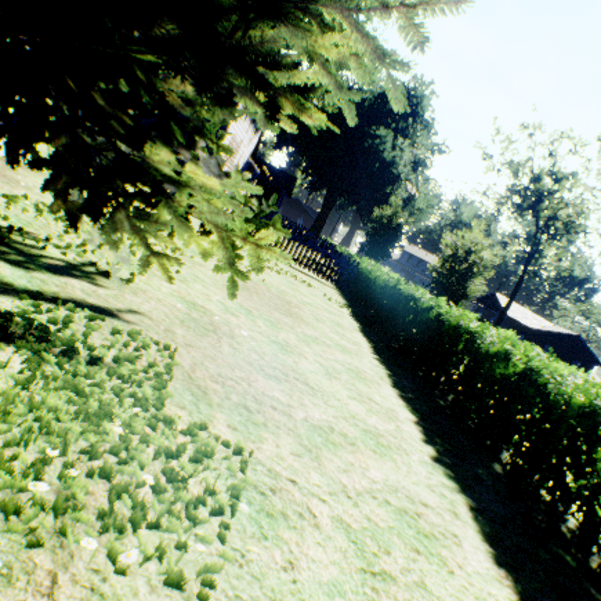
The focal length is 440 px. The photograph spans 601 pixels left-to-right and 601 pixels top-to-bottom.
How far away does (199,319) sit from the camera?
20.6 feet

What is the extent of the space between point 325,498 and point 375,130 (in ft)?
195

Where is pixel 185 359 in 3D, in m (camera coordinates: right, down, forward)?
(-1.18, 0.63, 4.73)

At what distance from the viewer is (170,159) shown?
4106 millimetres

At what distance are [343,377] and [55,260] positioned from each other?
4.25 m

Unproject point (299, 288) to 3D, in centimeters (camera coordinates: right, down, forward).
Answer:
(1, -38, 1467)

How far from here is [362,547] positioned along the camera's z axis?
9.96 ft

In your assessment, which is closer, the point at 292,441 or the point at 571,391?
the point at 292,441

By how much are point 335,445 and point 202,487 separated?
1.85 meters

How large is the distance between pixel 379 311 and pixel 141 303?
37.0 feet

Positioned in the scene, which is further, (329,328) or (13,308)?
(329,328)

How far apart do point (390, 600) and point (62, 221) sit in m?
7.46

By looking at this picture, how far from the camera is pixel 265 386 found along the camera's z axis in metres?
5.09

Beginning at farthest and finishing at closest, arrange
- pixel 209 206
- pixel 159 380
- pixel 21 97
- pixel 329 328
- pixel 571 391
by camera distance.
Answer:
pixel 329 328 > pixel 21 97 > pixel 571 391 > pixel 209 206 > pixel 159 380

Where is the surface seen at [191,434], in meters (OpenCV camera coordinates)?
(-0.81, 1.02, 3.39)

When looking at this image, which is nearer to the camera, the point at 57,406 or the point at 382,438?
the point at 57,406

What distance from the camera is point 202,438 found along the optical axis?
131 inches

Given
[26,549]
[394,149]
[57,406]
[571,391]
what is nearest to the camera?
[26,549]

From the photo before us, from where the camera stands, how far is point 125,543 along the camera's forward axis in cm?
223

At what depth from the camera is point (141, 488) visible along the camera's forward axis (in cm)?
264

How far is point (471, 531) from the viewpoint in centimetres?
403

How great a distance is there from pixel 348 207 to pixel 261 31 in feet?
225

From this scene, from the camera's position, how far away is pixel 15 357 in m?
3.36
